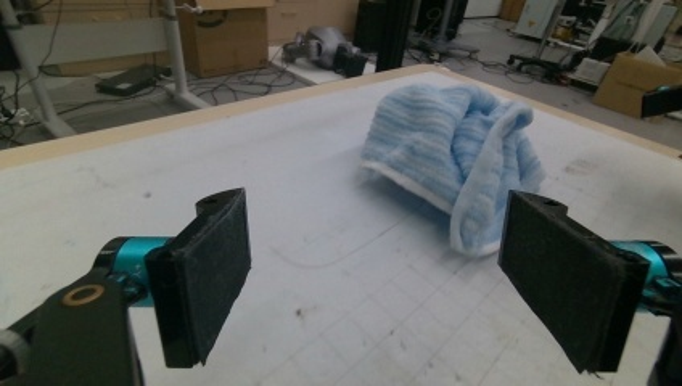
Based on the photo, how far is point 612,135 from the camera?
48.0cm

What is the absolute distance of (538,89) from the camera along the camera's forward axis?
2.855 metres

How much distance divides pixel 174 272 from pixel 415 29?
3.754 metres

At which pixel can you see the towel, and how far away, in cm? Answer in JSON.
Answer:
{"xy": [456, 148], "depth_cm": 26.5}

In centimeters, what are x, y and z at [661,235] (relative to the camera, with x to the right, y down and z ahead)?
(27.3, 3.6, 29.5)

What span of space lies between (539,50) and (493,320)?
12.813 feet

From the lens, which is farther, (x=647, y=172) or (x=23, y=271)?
(x=647, y=172)

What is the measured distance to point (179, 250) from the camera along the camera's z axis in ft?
0.220

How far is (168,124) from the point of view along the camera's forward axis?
360 mm

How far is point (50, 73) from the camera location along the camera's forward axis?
78.85 inches

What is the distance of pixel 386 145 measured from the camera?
0.288m

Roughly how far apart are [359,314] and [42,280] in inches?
7.08

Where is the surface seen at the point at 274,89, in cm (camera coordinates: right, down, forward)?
(-42.2, -65.5, 219.8)

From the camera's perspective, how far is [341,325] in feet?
0.632

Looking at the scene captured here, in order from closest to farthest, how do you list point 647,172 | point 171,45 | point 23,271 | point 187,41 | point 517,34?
point 23,271 → point 647,172 → point 171,45 → point 187,41 → point 517,34

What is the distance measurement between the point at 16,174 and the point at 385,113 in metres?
0.294

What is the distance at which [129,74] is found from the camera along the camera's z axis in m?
2.011

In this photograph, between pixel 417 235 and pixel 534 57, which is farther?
pixel 534 57
